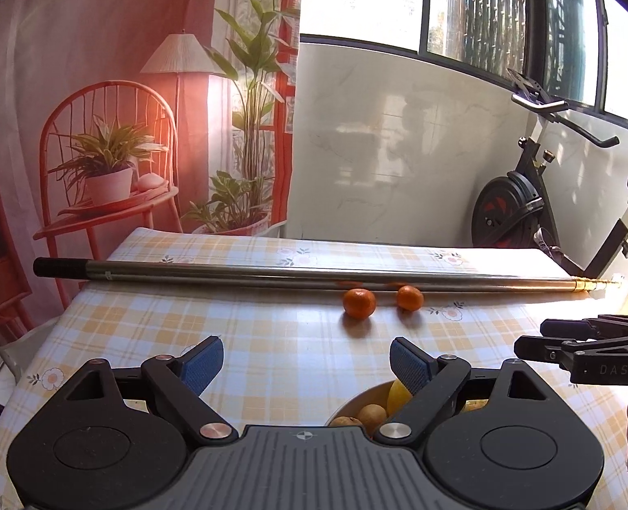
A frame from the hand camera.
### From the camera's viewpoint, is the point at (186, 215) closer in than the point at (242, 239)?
no

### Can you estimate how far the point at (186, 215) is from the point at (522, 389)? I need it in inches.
38.7 inches

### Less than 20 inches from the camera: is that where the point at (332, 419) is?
yes

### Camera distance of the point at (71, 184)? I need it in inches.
22.8 inches

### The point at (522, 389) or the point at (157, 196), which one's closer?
the point at (522, 389)

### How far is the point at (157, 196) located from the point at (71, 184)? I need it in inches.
10.6 inches

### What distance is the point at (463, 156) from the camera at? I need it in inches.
54.8 inches

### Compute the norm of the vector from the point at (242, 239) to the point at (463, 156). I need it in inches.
53.3 inches

